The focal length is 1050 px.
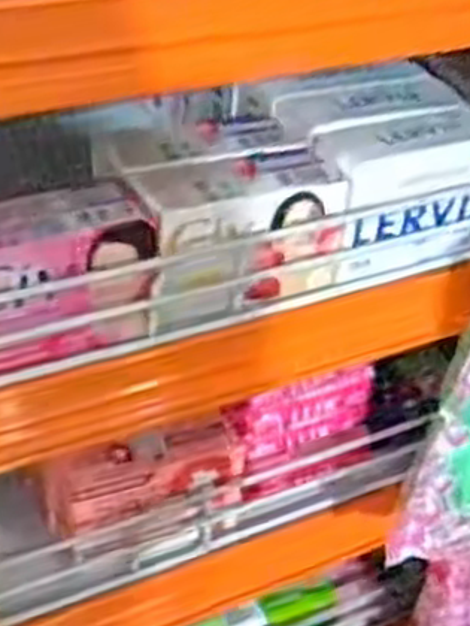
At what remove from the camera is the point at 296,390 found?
21.09 inches

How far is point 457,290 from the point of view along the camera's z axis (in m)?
0.51

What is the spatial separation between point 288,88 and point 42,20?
0.21 m

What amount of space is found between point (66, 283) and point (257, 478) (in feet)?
0.65

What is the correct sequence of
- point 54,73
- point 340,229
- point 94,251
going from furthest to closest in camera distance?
point 340,229
point 94,251
point 54,73

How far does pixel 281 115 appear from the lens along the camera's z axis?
1.610ft

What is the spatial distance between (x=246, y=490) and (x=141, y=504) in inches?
2.62

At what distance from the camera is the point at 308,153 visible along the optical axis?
0.46m

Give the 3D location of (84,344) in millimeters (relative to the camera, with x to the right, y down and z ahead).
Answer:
(-61, 13, 425)

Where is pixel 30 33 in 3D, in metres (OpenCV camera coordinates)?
(-0.062, -0.084, 0.323)

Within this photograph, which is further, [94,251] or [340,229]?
[340,229]

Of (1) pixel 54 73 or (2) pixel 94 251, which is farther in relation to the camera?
(2) pixel 94 251

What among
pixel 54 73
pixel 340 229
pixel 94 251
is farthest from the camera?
pixel 340 229

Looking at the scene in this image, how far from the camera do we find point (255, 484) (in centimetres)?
55.8

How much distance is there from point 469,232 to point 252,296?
12.0 cm

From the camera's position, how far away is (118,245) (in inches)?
16.17

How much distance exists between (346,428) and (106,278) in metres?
0.21

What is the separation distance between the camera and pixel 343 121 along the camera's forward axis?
0.48 metres

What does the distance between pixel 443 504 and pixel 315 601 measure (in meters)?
0.20

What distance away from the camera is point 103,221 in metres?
0.41

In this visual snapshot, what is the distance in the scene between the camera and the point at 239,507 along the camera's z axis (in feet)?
1.81

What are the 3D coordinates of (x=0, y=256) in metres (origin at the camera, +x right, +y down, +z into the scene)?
(-0.086, -0.021, 0.388)
